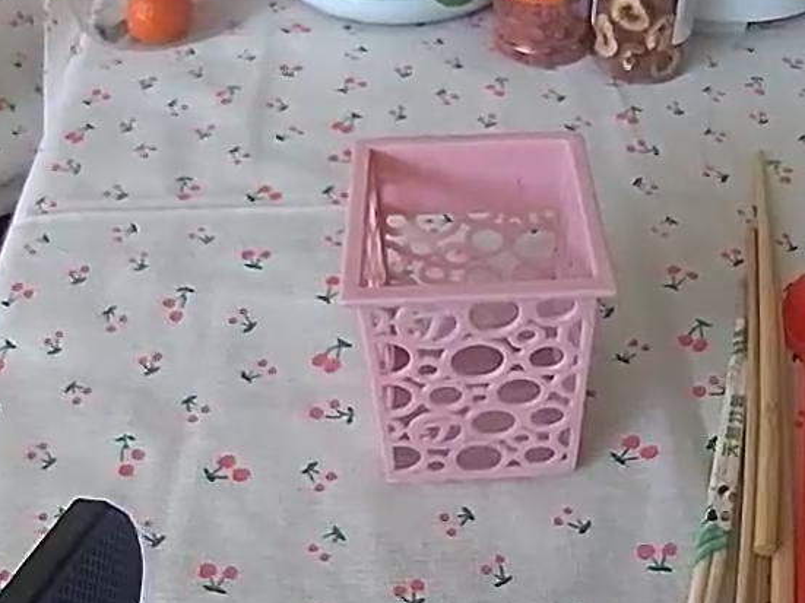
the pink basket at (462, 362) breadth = 0.07 m
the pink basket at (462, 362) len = 0.12 m
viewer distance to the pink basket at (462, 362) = 0.27 m
